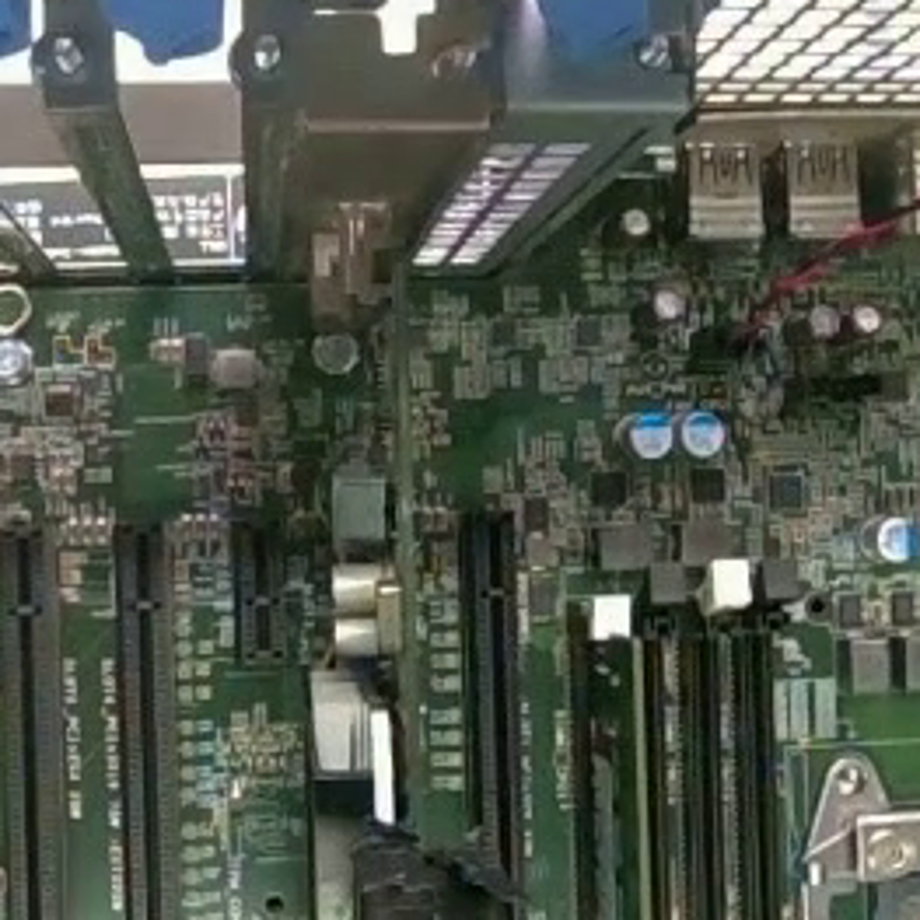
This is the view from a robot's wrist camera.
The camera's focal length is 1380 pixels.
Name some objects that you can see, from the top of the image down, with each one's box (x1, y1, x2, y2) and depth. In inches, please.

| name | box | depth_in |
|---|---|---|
| blue capacitor | [679, 409, 728, 458] | 9.7 |
| blue capacitor | [619, 413, 675, 462] | 9.7 |
| black memory slot | [458, 511, 525, 882] | 9.8 |
| blue capacitor | [861, 518, 917, 563] | 9.9 |

